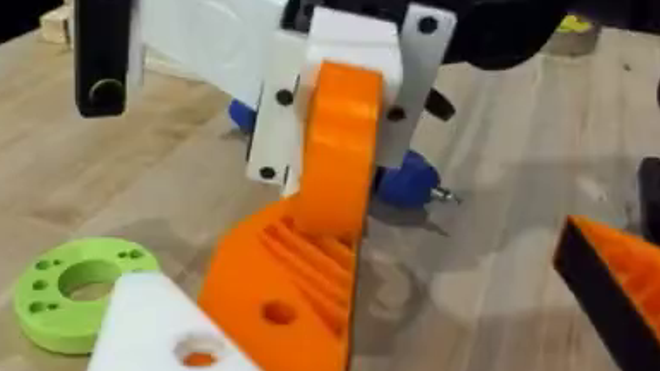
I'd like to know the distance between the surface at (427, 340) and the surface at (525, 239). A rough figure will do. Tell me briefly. The 3D distance between the surface at (427, 340) and the surface at (525, 239) comes to 5 inches.
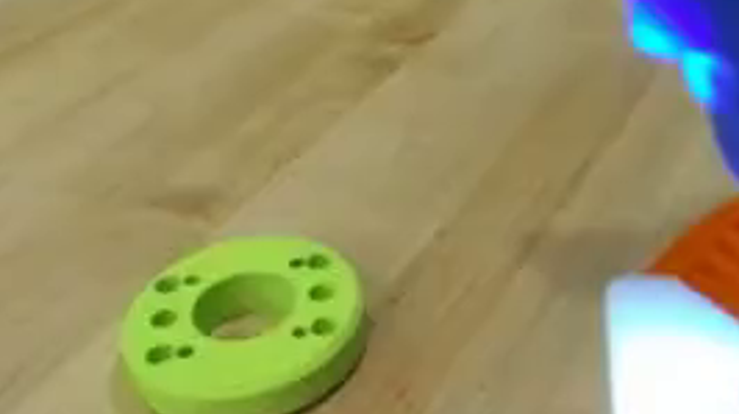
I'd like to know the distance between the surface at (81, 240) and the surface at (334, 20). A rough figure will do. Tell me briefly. The 3D distance between the surface at (81, 240) and the surface at (334, 20) comes to 9 inches.
